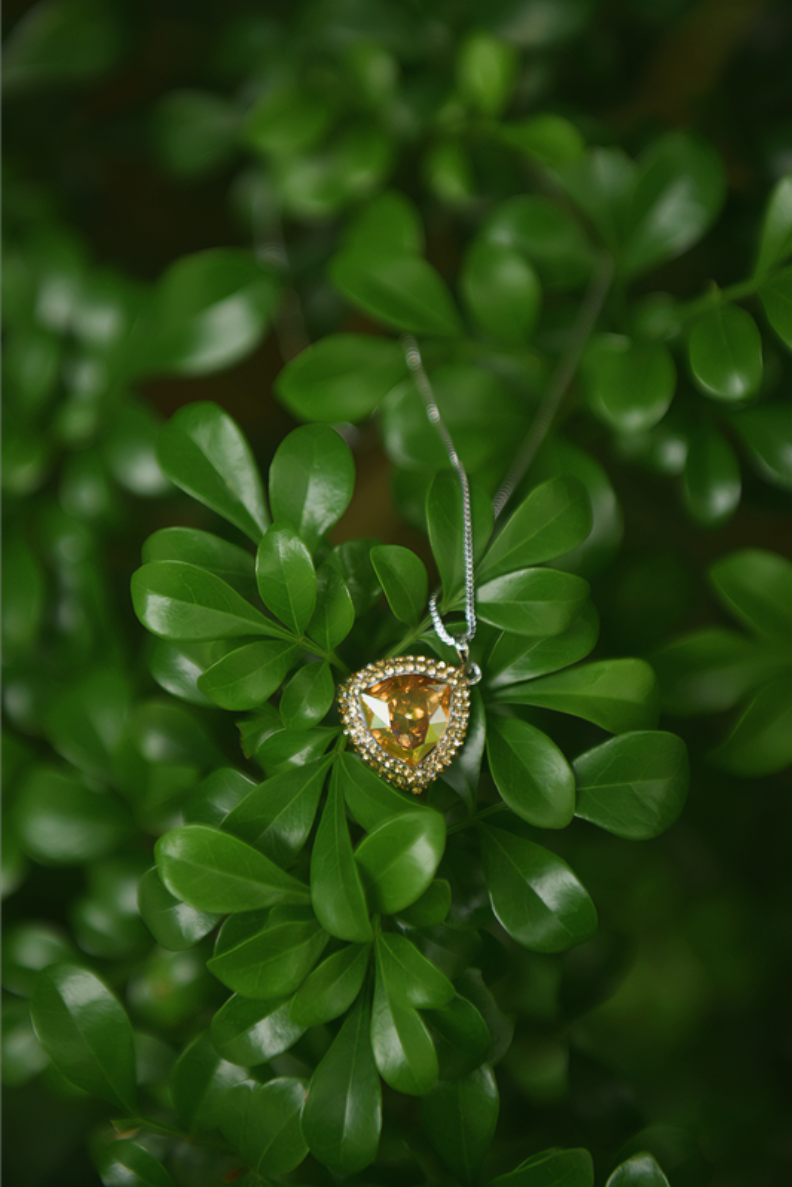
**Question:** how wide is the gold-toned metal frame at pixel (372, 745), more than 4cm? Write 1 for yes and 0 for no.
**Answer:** 0

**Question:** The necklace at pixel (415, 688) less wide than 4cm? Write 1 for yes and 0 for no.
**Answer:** 1

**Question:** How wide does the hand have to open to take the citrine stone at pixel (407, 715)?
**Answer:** 1.2cm

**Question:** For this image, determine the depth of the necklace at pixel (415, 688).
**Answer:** 13.7cm

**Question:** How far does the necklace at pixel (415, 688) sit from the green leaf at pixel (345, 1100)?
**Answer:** 5.1cm

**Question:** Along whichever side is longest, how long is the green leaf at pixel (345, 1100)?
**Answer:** 2.1cm

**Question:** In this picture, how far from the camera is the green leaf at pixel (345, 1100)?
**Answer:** 12.3cm

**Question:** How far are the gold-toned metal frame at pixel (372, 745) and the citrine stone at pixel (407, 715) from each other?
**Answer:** 0.7cm

